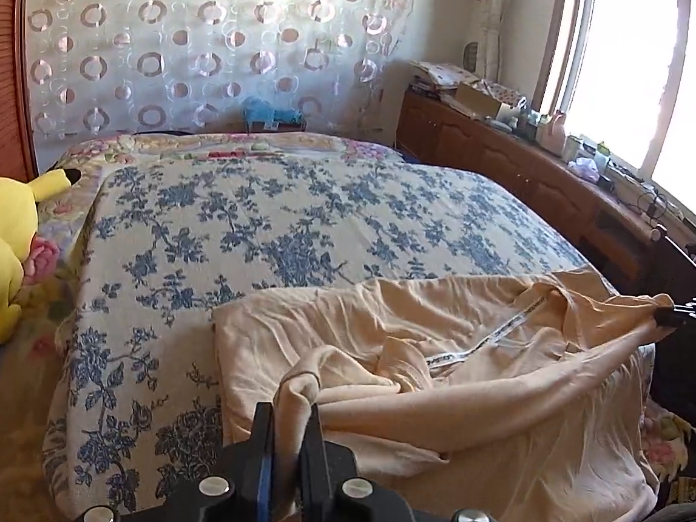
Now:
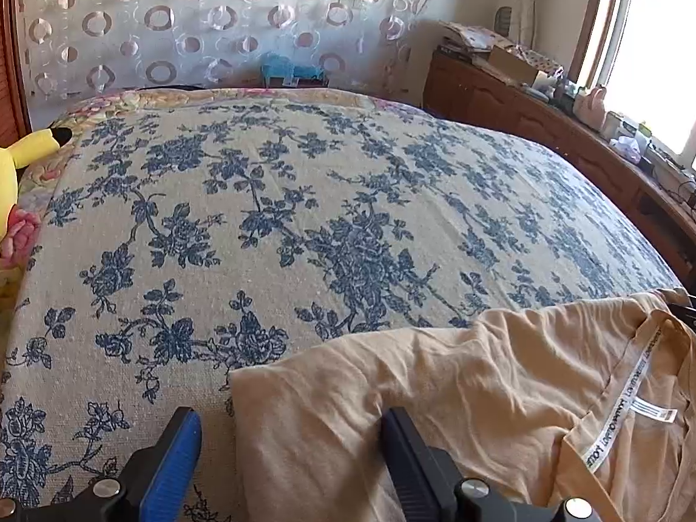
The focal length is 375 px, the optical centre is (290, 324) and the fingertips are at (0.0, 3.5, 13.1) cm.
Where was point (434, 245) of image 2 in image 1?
[348, 249]
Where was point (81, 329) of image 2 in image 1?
[126, 294]
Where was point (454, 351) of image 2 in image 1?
[340, 294]
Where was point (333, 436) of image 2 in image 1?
[264, 328]
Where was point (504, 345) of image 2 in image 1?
[376, 296]
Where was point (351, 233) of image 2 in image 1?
[291, 244]
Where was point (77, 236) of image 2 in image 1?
[117, 245]
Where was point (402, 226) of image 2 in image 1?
[327, 238]
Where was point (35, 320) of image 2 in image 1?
[95, 290]
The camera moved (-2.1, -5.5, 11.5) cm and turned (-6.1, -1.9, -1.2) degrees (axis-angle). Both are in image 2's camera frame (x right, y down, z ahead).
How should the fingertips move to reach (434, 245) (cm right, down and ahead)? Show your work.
Match in image 1: (348, 249)
Lens distortion: too large to triangulate
Estimated depth ~ 21.2 cm
Right of the camera ~ 8.7 cm
Down from the camera ~ -4.8 cm
From the fingertips = (right, down, depth) - fingertips = (8.7, -4.8, 21.2) - (0.0, 3.5, 13.1) = (8.7, -8.3, 8.1) cm
Between the fingers? no
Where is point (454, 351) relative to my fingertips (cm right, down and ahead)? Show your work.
Match in image 1: (340, 294)
Lens distortion: too large to triangulate
Estimated depth ~ 13.6 cm
Right of the camera ~ 6.4 cm
Down from the camera ~ 1.0 cm
From the fingertips = (right, down, depth) - fingertips = (6.4, 1.0, 13.6) - (0.0, 3.5, 13.1) = (6.4, -2.5, 0.5) cm
Between the fingers? no
